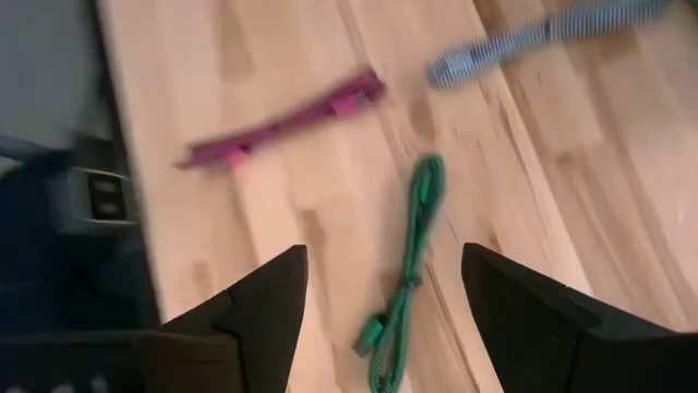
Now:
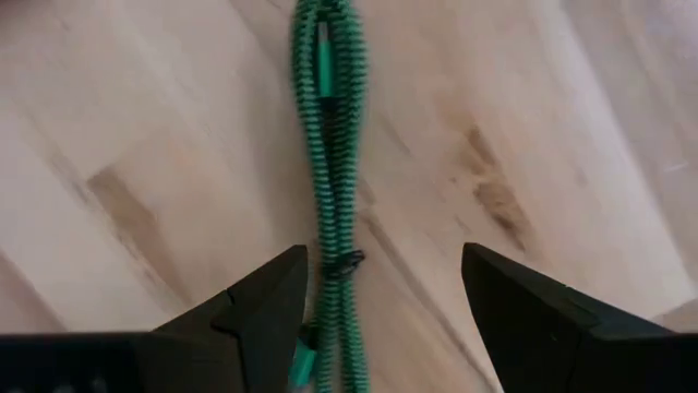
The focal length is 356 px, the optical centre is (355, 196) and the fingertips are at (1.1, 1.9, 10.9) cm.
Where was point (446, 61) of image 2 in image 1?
[485, 199]
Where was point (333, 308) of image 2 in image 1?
[399, 303]
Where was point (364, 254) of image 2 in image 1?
[422, 282]
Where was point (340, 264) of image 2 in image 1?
[409, 280]
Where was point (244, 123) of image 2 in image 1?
[381, 205]
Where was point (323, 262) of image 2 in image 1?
[401, 277]
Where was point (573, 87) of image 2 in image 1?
[547, 214]
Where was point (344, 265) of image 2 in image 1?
[410, 281]
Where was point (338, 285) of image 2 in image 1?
[405, 291]
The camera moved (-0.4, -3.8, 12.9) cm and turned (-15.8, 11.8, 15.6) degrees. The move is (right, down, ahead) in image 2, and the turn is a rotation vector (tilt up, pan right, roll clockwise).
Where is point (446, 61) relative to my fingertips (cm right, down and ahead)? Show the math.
Match in image 1: (485, 199)
Lens distortion: small
Corrected for the turn = (485, 199) rotated by (15.8, -11.8, -15.6) degrees = (394, 76)
Shift in x = 394 - 446 = -52 px
Pixels from centre = 394 - 355 = 39 px
Depth = (focal length * move right - pixels from centre * move ahead) / shift = (356 * (-0.4) - 39 * 12.9) / (-52) = (-142.4 - 503.1) / (-52) = -645.5 / (-52) = 12.4 cm
Right of the camera = (x - centre x) * depth / focal length = (446 - 355) * 12.4 / 356 = 3.2 cm
Down from the camera = (y - centre y) * depth / focal length = (61 - 196) * 12.4 / 356 = -4.7 cm
Offset = (right, down, depth) - fingertips = (3.2, -4.7, 12.4) - (1.1, 1.9, 10.9) = (2.1, -6.6, 1.5) cm
Between the fingers? no
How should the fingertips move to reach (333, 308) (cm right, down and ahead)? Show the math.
Match in image 1: (399, 303)
Lens distortion: small
Corrected for the turn = (399, 303) rotated by (15.8, -11.8, -15.6) degrees = (338, 197)
Shift in y = 197 - 308 = -111 px
Pixels from centre = 197 - 196 = 1 px
Depth = (focal length * move down - pixels from centre * move ahead) / shift = (356 * (-3.8) - 1 * 12.9) / (-111) = (-1352.8 - 12.9) / (-111) = -1365.7 / (-111) = 12.3 cm
Right of the camera = (x - centre x) * depth / focal length = (333 - 355) * 12.3 / 356 = -0.8 cm
Down from the camera = (y - centre y) * depth / focal length = (308 - 196) * 12.3 / 356 = 3.9 cm
Offset = (right, down, depth) - fingertips = (-0.8, 3.9, 12.3) - (1.1, 1.9, 10.9) = (-1.9, 2.0, 1.4) cm
Between the fingers? no
